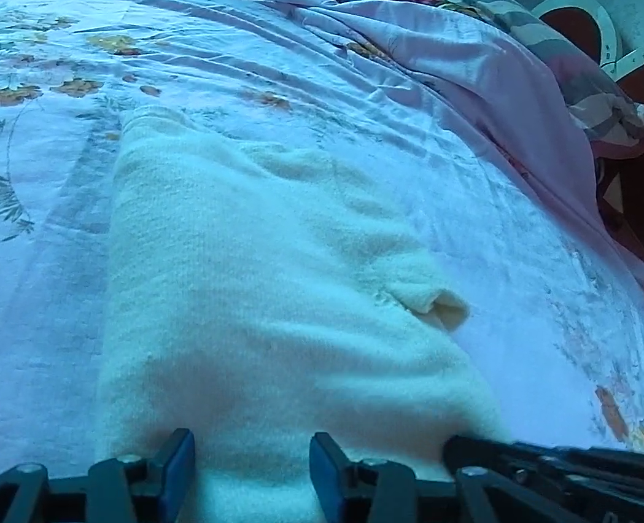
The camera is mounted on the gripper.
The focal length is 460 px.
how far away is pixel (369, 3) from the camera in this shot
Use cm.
Roughly 86.0 centimeters

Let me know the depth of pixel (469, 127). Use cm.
Roughly 71.6 centimeters

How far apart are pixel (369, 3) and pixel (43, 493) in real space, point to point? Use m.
Roughly 1.004 meters

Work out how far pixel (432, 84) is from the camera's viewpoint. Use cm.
Roughly 74.7 centimeters

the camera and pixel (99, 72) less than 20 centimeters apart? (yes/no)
No

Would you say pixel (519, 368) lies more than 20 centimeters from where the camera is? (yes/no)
Yes

